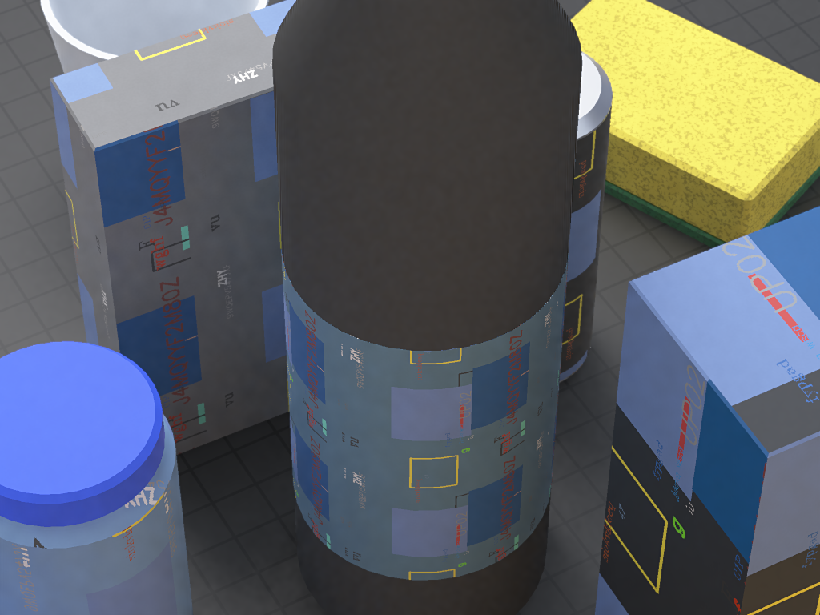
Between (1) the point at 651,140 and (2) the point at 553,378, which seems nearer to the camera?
(2) the point at 553,378

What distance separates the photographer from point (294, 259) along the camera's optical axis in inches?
29.20

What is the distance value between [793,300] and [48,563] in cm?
23.4

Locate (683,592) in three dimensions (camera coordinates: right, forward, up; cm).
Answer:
(8.3, 75.9, -8.7)

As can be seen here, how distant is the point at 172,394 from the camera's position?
0.881 meters

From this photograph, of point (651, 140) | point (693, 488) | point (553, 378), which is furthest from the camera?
point (651, 140)

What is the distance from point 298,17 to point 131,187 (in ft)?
0.415

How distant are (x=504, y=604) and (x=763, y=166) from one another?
215 mm

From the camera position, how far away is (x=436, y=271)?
2.330 feet

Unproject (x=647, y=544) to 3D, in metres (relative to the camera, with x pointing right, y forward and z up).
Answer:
(0.073, 0.772, -0.073)

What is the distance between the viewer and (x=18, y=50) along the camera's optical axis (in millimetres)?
1052

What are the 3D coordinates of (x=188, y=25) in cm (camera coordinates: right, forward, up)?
(-8.9, 100.0, 11.3)

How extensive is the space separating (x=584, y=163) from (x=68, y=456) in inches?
8.38

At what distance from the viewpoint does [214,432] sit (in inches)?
35.74

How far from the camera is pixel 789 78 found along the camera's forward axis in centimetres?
99.0

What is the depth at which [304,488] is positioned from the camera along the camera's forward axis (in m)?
0.823

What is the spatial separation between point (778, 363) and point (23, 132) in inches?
16.80

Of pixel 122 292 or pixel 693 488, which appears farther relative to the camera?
pixel 122 292

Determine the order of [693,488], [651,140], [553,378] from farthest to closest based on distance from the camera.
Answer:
[651,140] > [553,378] > [693,488]

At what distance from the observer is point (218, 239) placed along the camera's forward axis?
837 mm

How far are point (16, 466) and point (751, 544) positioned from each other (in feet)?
0.707

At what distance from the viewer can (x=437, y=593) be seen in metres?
0.828
